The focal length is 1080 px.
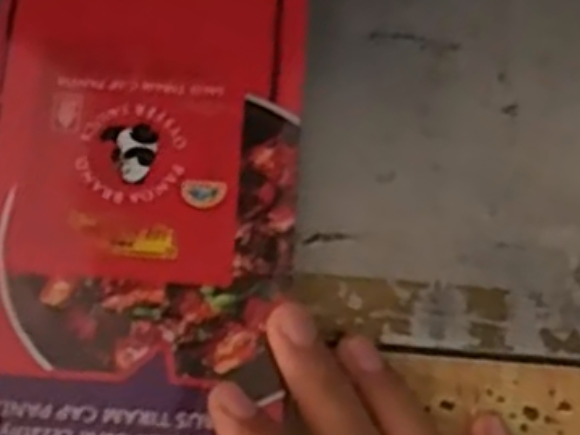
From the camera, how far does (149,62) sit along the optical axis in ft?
1.194

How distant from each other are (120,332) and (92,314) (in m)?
0.010

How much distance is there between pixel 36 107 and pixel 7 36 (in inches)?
1.20

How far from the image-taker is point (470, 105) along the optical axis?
14.55 inches

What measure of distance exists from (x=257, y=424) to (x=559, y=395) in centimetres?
9.6

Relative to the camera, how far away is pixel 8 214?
0.339 m

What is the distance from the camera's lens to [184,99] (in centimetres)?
36.0

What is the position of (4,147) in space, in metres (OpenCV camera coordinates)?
(-0.093, -0.023, 0.348)

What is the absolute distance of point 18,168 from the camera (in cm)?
34.5

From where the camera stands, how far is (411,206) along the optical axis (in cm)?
35.4

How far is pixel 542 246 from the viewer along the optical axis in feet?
1.149

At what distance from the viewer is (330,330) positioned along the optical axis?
0.333m

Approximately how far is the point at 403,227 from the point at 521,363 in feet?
0.184

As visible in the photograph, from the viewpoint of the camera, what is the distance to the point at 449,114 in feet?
1.207

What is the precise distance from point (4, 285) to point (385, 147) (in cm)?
13.1

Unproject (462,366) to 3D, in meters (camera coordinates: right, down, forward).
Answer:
(0.053, 0.046, 0.338)

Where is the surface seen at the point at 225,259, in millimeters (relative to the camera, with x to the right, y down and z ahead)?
(-20, 13, 339)

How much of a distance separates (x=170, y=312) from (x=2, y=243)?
0.189 ft
